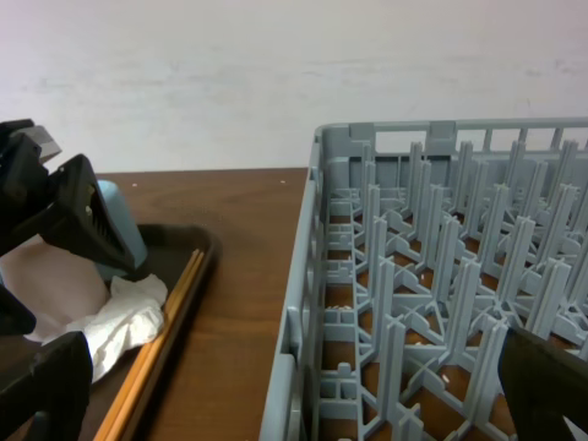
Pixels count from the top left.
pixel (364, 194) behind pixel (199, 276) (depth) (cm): 9.0
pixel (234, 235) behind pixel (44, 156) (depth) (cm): 23.0
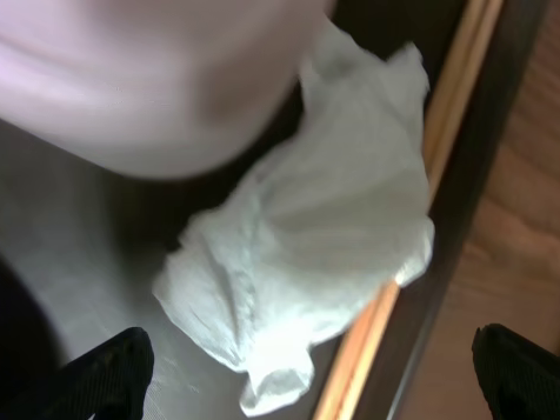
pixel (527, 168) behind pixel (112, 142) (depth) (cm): 3.9
